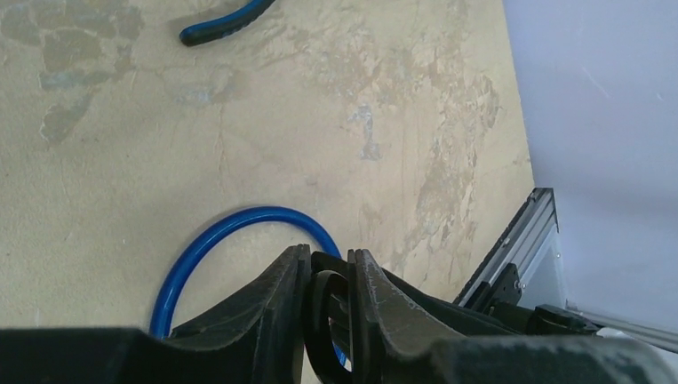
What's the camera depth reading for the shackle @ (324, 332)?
approximately 4.7 inches
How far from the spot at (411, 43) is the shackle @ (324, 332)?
approximately 14.4 inches
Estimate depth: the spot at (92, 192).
approximately 8.8 inches
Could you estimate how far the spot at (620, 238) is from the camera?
approximately 26.0 inches
